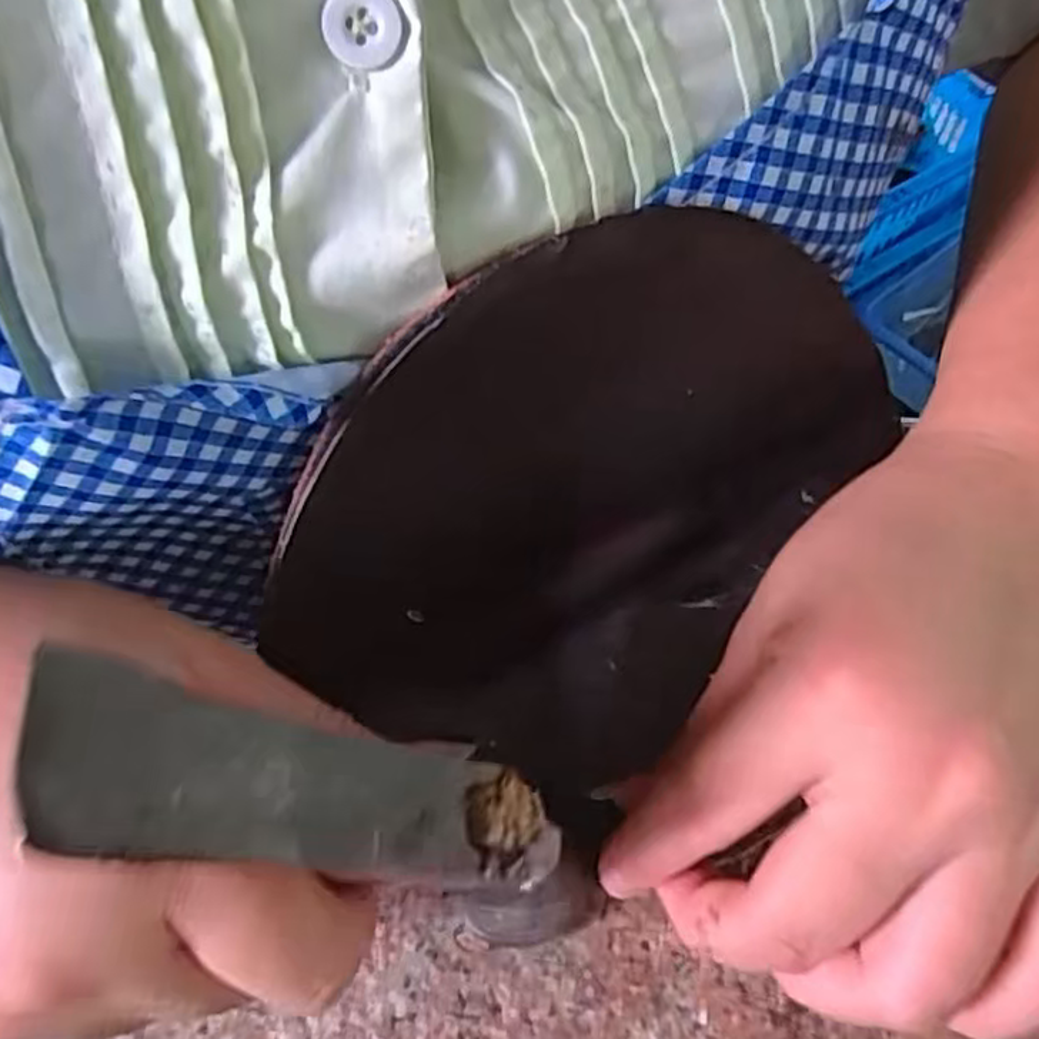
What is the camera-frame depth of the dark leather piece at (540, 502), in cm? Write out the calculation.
Edge pixels: (770, 223), (382, 737)
Real span across the line of sight ≈ 14.9 cm
Span in pixels = sqrt((770 - 382)^2 + (737 - 223)^2) = 644 px
Focal length ≈ 920 px
Depth = focal length * real span / span in pixels = 920 * 14.9 / 644 = 21.3 cm
